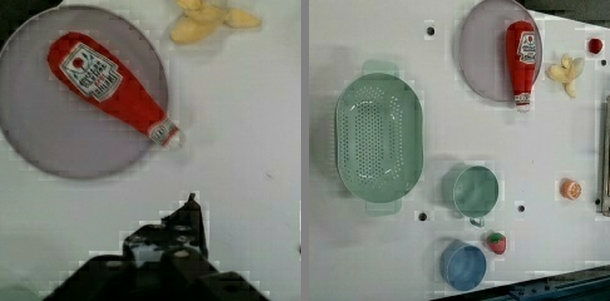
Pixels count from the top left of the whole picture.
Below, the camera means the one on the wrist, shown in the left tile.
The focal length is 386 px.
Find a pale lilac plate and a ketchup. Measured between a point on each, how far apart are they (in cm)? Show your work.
Pale lilac plate: at (45, 137), depth ≈ 51.2 cm
Ketchup: at (109, 80), depth ≈ 48.4 cm
Gap in the image plane ≈ 11.4 cm
Depth gap = 51.2 − 48.4 = 2.8 cm
Straight-line distance = √(gap in the image plane² + depth gap²) = √(11.4² + 2.8²) = 11.7 cm
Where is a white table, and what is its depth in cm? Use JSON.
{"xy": [258, 125], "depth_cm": 55.6}
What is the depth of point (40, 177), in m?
0.548
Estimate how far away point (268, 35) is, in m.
0.553
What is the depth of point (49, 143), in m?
0.514
